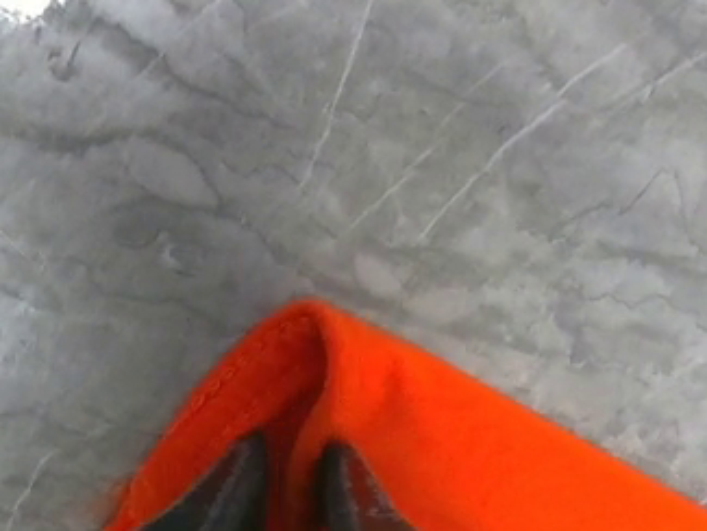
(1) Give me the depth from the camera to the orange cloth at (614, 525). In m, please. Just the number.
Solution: 0.172
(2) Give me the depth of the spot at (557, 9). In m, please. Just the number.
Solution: 0.151
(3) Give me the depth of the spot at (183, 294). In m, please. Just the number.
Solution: 0.141
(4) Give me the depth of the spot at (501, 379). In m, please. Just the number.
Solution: 0.162
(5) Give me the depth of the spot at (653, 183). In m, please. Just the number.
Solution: 0.162
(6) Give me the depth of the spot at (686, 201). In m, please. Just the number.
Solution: 0.165
